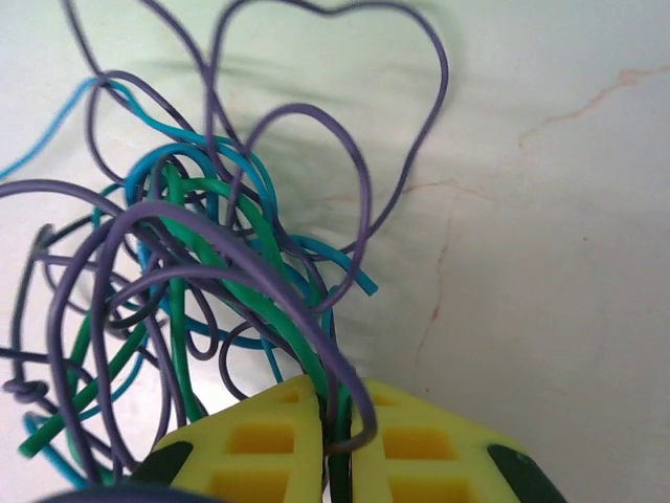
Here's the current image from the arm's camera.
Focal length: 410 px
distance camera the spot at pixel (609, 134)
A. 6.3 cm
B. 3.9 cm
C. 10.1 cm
C.
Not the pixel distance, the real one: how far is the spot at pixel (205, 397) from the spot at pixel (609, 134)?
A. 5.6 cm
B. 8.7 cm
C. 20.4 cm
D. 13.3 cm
D.
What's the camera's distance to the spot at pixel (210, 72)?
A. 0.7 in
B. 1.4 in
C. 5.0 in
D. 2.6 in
C.
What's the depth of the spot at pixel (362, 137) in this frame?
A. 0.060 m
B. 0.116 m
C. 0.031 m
B.
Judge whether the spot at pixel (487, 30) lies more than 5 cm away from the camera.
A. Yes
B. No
A.
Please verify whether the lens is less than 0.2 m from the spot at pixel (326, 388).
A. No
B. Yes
B.
